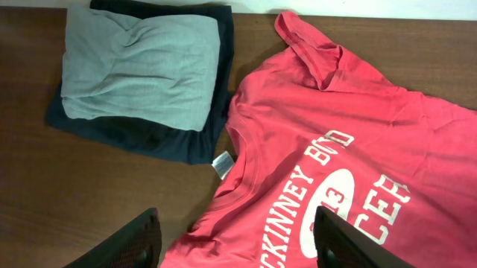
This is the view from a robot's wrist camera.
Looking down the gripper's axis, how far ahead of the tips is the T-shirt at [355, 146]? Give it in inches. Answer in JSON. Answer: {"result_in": 11}
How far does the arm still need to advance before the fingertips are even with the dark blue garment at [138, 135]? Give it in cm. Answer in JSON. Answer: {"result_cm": 25}
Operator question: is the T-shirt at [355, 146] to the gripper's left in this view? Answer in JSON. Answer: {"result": false}
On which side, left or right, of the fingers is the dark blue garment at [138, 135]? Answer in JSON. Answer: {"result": "left"}
